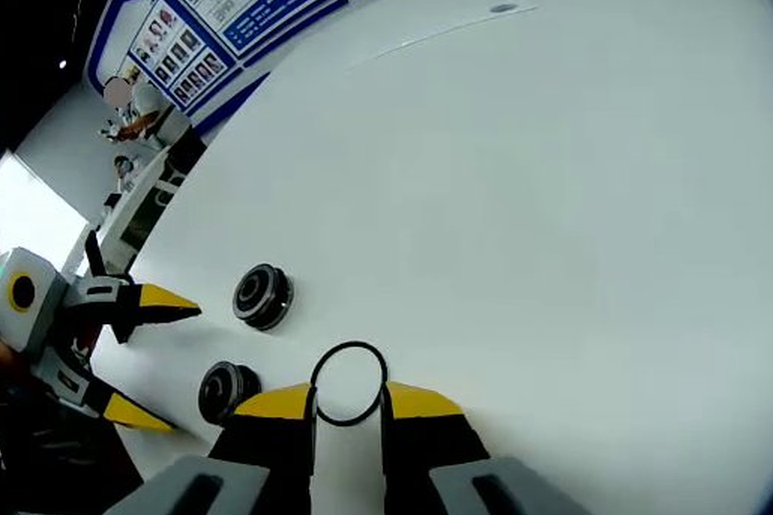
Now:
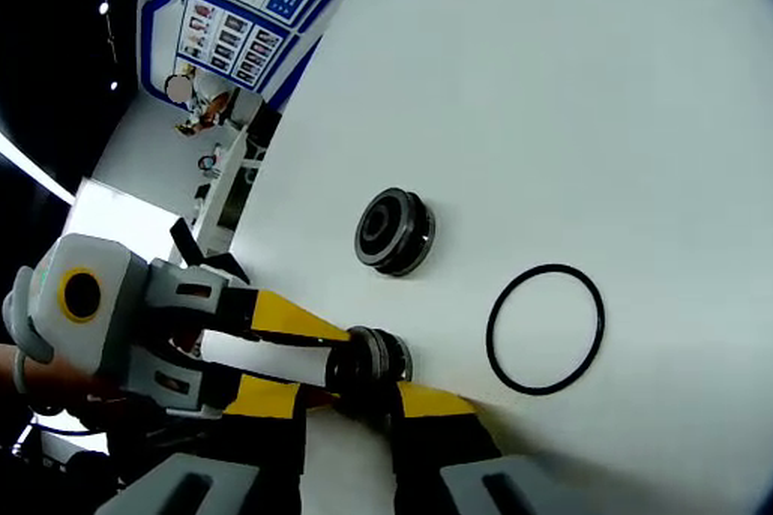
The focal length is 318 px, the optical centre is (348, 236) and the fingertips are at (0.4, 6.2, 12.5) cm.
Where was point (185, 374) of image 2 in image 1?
[77, 378]
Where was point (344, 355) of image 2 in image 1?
[214, 379]
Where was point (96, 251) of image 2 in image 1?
[36, 264]
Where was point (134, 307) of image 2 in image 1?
[54, 308]
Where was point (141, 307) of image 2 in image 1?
[59, 308]
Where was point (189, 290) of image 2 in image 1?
[95, 291]
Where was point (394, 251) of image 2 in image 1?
[258, 312]
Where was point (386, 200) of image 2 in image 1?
[259, 272]
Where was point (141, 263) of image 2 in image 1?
[62, 280]
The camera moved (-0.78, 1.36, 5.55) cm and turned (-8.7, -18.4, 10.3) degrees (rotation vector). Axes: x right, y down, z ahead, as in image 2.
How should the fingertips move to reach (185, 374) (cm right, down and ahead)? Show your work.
Same point in image 1: (77, 378)
Lens distortion: too large to triangulate
Depth by eye ≈ 13.4 cm
Right of the camera ≈ -8.2 cm
Down from the camera ≈ 6.9 cm
Offset = (right, down, depth) - fingertips = (-8.2, 6.9, 13.4) - (0.4, 6.2, 12.5) = (-8.6, 0.7, 0.9) cm
Between the fingers? no
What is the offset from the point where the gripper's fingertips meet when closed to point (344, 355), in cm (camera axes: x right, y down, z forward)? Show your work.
Same point in image 1: (214, 379)
Lens distortion: too large to triangulate
Depth by eye ≈ 13.6 cm
Right of the camera ≈ -0.2 cm
Down from the camera ≈ 5.3 cm
Offset = (right, down, depth) - fingertips = (-0.2, 5.3, 13.6) - (0.4, 6.2, 12.5) = (-0.6, -0.9, 1.1) cm
Between the fingers? maybe
